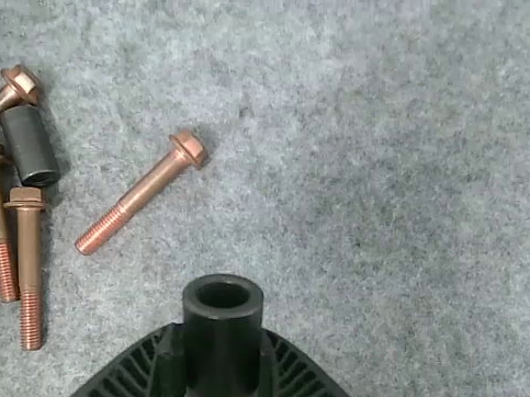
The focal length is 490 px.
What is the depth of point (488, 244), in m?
0.22
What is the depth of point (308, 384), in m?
0.11
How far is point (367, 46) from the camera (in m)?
0.23
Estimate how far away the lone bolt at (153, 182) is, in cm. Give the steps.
Real size ≈ 7.5 cm
Opposite edges: (83, 253), (198, 138)
Apparent size = √((198 - 83)² + (253 - 138)²) = 163 px
Depth = focal length × real size / apparent size = 490 × 7.5 / 163 = 22.5 cm
